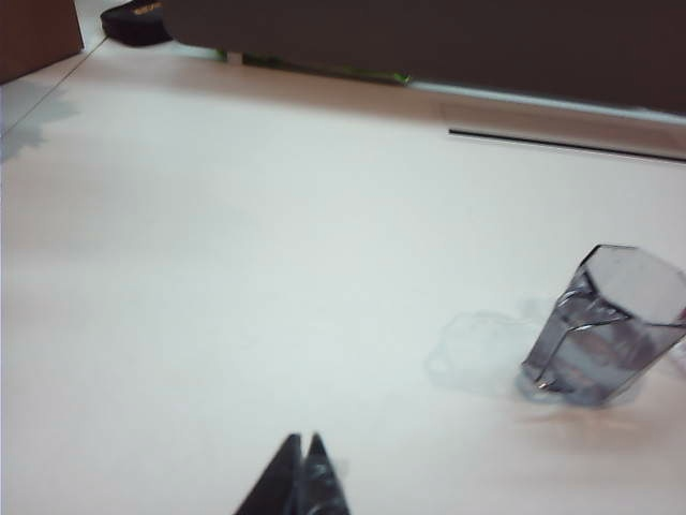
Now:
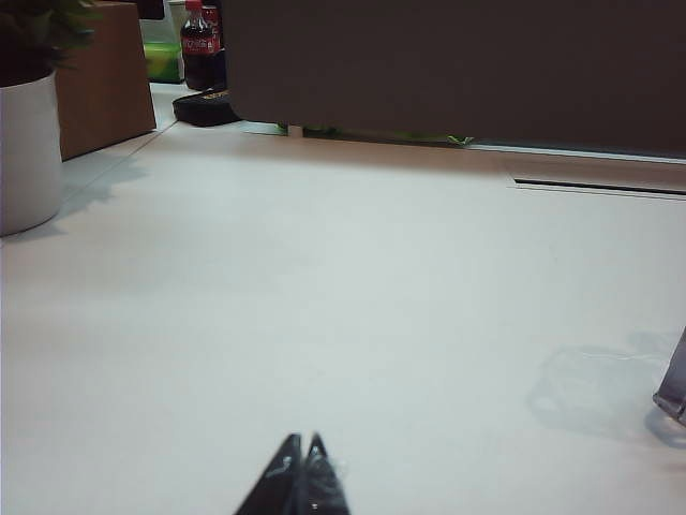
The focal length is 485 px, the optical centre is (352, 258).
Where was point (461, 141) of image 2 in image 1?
[403, 79]
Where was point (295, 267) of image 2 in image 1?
[233, 230]
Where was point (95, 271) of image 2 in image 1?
[36, 233]
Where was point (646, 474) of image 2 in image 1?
[506, 425]
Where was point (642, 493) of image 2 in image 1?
[500, 440]
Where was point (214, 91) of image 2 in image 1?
[146, 3]
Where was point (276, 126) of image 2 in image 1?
[214, 51]
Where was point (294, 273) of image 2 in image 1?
[232, 236]
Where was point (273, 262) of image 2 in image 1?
[212, 223]
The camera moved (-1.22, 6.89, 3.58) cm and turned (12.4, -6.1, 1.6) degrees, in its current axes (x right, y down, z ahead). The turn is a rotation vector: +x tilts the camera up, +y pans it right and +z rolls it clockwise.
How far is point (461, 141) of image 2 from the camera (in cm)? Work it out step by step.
Match in image 1: (403, 79)
Lens distortion: small
Without the rotation = (403, 79) rotated by (-12.4, 6.1, -1.6) degrees = (449, 187)
Shift in y = 187 - 141 = 46 px
Pixels from centre = 187 - 258 = -71 px
Depth = (focal length · move down - pixels from centre · move ahead) / shift = (485 · 6.89 - (-71) · 3.58) / 46 = (3341.65 - (-254.18)) / 46 = 3595.83 / 46 = 78.2 cm
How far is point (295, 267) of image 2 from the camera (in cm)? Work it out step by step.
Match in image 1: (233, 230)
Lens distortion: small
Without the rotation = (233, 230) rotated by (-12.4, 6.1, -1.6) degrees = (286, 338)
Shift in y = 338 - 267 = 71 px
Pixels from centre = 338 - 258 = 80 px
Depth = (focal length · move down - pixels from centre · move ahead) / shift = (485 · 6.89 - 80 · 3.58) / 71 = (3341.65 - 286.4) / 71 = 3055.25 / 71 = 43.0 cm
